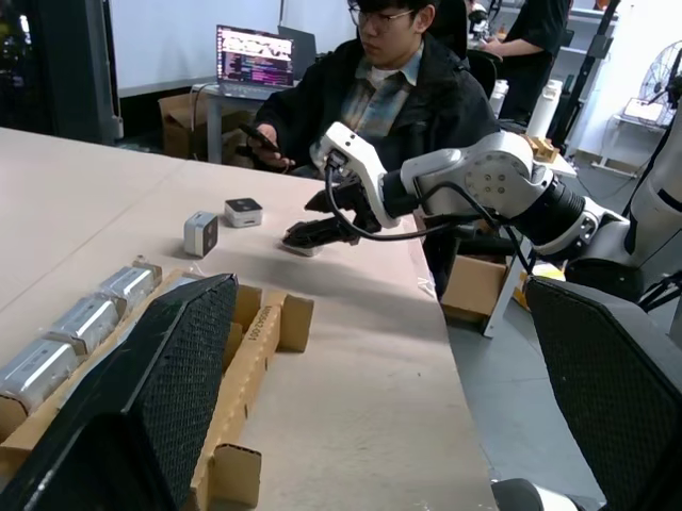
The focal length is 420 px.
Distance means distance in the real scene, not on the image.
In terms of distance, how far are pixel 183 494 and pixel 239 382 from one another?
0.20m

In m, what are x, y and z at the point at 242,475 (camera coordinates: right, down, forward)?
(-0.052, 0.114, 0.221)

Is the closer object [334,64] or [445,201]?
[445,201]

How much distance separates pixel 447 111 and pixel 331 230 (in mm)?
639

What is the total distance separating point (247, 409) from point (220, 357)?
202 mm

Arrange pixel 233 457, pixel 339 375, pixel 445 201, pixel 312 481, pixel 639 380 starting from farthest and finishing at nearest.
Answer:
pixel 445 201 → pixel 339 375 → pixel 312 481 → pixel 233 457 → pixel 639 380

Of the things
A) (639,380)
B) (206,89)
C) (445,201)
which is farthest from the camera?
(206,89)

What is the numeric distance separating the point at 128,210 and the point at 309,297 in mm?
271

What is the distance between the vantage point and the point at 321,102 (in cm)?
108.9

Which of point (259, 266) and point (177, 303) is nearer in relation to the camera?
point (177, 303)

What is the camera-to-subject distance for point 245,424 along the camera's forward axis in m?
0.28

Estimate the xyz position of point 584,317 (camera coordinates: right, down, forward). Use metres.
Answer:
(0.046, 0.011, 0.078)

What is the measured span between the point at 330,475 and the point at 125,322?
0.17 meters

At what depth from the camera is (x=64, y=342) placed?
0.26m

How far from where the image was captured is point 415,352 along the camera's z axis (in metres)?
0.37

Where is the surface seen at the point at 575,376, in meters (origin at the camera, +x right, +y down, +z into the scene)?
(0.046, 0.023, 0.081)

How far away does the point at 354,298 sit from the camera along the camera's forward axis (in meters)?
0.43

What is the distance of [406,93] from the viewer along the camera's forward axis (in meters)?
0.98

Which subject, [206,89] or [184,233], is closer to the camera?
[184,233]

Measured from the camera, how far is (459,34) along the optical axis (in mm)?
1017

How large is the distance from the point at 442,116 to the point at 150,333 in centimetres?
98.2

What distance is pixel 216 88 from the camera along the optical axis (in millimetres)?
1509

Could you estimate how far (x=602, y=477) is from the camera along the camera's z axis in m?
0.07
